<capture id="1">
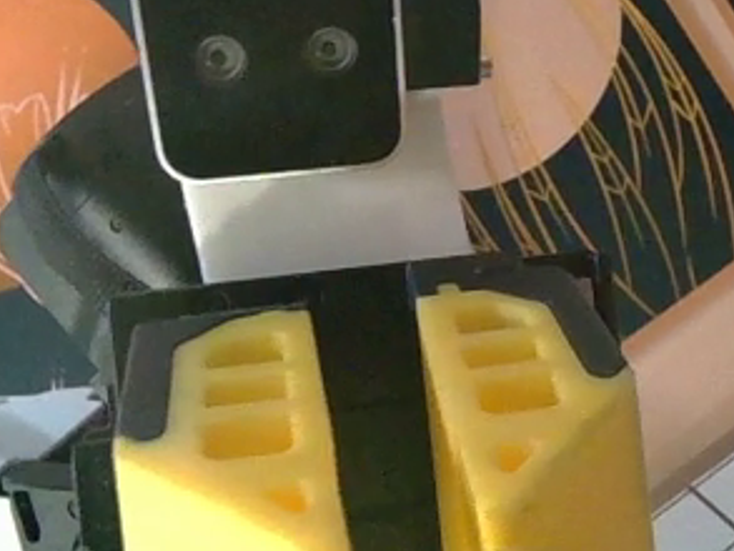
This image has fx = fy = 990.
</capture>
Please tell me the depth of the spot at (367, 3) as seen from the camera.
~168mm
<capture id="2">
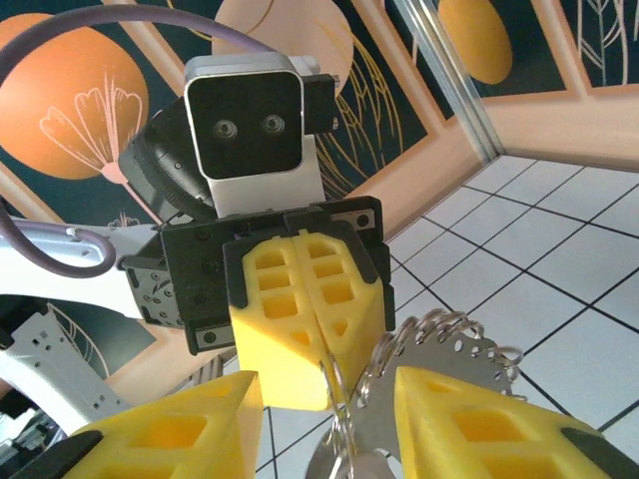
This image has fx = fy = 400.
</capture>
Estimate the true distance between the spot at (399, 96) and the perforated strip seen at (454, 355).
~734mm
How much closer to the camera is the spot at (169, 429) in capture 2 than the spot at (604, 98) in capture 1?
714mm
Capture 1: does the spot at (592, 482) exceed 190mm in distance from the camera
no
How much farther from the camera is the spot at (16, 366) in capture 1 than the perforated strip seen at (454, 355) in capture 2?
675mm
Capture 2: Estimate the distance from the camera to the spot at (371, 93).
~754mm
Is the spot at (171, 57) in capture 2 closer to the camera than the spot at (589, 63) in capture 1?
yes
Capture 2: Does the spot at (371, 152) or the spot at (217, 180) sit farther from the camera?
the spot at (371, 152)
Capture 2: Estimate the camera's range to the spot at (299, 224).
~161mm
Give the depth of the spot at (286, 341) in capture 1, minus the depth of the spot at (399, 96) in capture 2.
-619mm
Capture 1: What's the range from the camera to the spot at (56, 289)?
~273mm
